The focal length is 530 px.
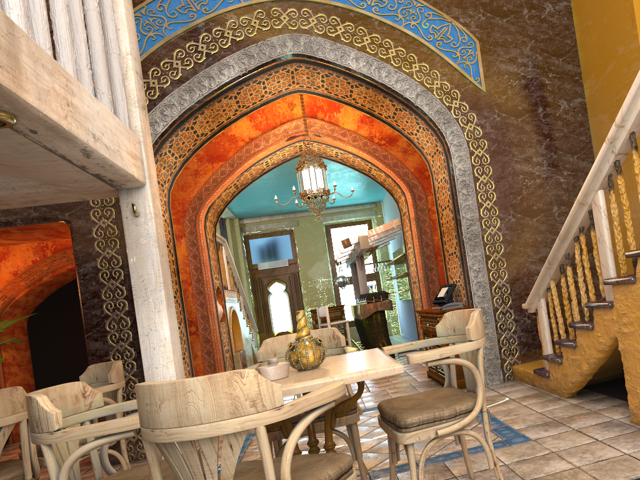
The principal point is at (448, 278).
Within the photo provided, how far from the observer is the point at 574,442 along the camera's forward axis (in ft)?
13.3

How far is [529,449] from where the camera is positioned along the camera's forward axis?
4082 millimetres

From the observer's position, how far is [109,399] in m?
4.16

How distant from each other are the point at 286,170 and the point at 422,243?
4.01m

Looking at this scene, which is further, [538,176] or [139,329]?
[538,176]

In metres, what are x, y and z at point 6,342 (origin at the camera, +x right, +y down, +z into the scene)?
(-7.01, 1.03, 8.47)

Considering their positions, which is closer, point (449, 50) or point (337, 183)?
point (449, 50)

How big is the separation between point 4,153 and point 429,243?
7352mm

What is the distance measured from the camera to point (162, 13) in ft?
20.1

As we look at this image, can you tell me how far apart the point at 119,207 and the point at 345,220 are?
1155 centimetres

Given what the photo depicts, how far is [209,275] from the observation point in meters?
9.03

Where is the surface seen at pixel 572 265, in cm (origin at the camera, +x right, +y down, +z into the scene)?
(168, -16, 718)

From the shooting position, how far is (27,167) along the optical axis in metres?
3.23

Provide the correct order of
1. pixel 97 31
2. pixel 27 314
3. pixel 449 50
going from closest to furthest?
pixel 97 31 → pixel 449 50 → pixel 27 314

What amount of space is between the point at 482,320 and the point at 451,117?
168 inches

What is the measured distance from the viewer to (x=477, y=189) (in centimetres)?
691

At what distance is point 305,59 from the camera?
21.3ft

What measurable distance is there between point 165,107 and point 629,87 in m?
5.37

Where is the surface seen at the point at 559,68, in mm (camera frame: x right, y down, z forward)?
(1471, -2865, 7272)

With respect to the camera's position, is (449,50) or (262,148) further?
(262,148)

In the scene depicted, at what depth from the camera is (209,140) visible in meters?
7.21

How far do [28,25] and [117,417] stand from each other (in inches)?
114

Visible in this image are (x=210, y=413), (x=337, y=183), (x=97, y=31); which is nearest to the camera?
(x=210, y=413)
